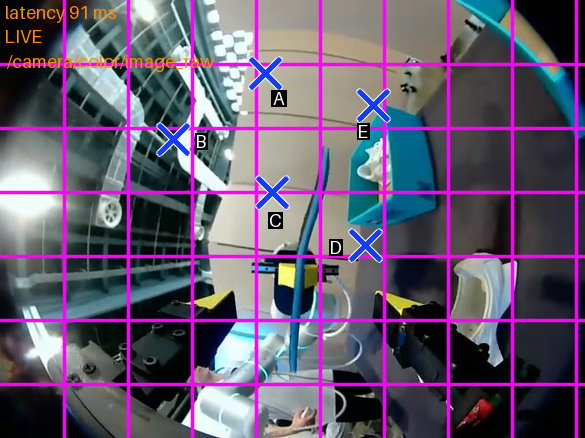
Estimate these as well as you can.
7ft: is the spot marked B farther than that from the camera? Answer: Yes
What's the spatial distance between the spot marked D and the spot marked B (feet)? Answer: Approx. 21.3ft
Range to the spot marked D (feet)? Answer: Approx. 2.9ft
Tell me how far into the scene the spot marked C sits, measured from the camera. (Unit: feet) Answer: Approx. 6.4ft
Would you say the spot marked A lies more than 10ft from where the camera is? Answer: No
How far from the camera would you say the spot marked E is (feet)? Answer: Approx. 5.7ft
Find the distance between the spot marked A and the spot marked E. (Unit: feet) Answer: Approx. 4.1ft
